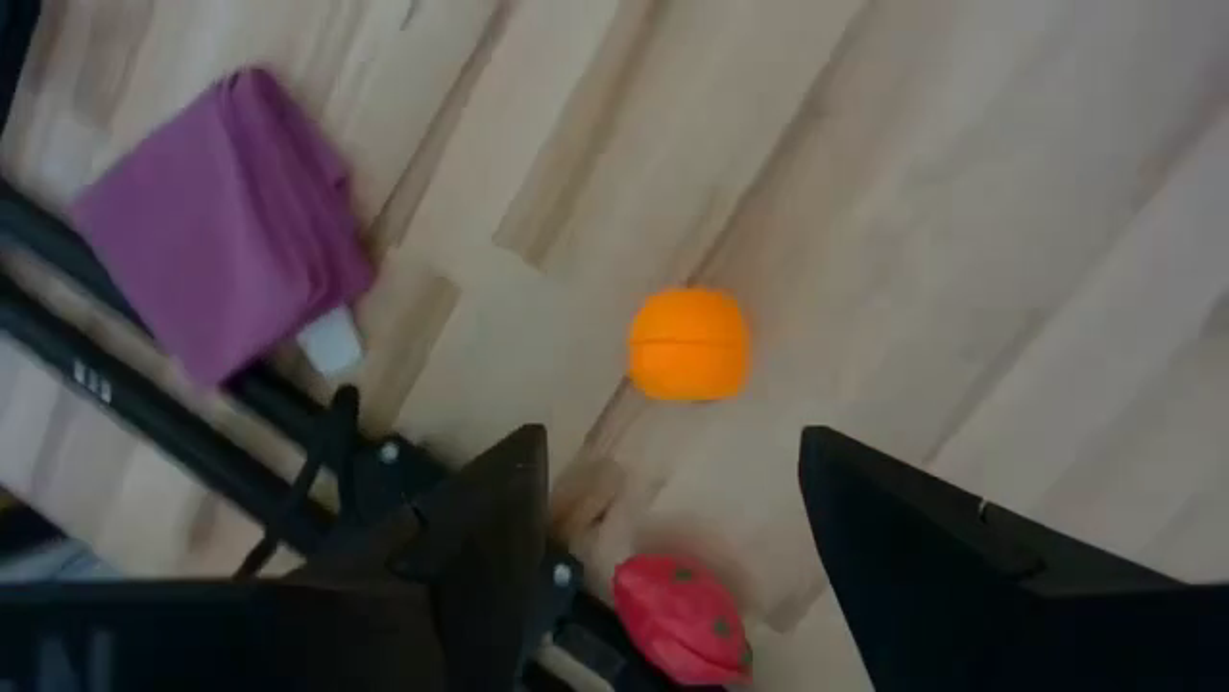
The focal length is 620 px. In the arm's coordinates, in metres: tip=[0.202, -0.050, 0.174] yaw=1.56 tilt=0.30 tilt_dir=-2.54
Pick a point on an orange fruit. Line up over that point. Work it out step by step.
Orange fruit: at (686, 345)
Where the gripper would land: (709, 363)
Offset right in the image ≈ -0.010 m
Offset up in the image ≈ 0.008 m
Image right, in the arm's axes = (cos(yaw), sin(yaw)) = (cos(1.56), sin(1.56)) = (0.011, 1.000)
Image up, in the arm's axes = (-sin(yaw), cos(yaw)) = (-1.000, 0.011)
Move = offset right × image right + offset up × image up = -0.010 × (0.011, 1.000) + 0.008 × (-1.000, 0.011) = (-0.008, -0.010) m
New position = tip + move = (0.202, -0.050) + (-0.008, -0.010) = (0.194, -0.060) m
Length of the move = √((-0.008)² + (-0.010)²) = 0.013 m
Lined up already (within 0.02 m)? 0.013 < 0.02, so yes
